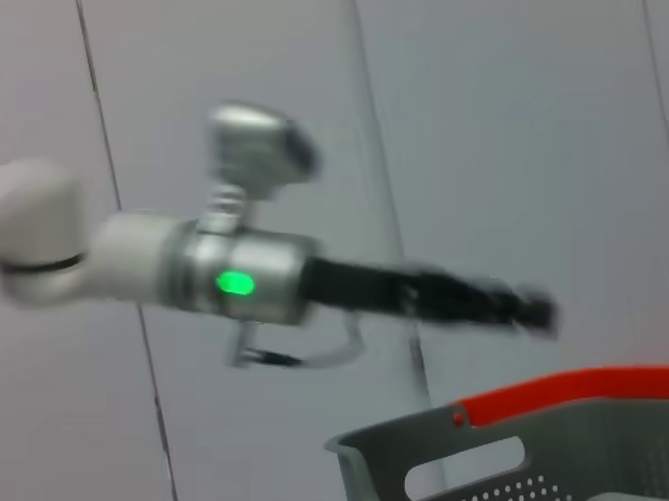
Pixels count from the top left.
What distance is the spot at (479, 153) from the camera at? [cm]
about 83.2 centimetres

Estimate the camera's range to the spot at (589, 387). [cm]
about 67.2 centimetres

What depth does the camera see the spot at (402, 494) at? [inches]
about 24.2 inches

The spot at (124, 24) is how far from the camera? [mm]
about 894 millimetres

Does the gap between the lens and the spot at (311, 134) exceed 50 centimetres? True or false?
true

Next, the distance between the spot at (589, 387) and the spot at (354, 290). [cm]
about 24.8 centimetres

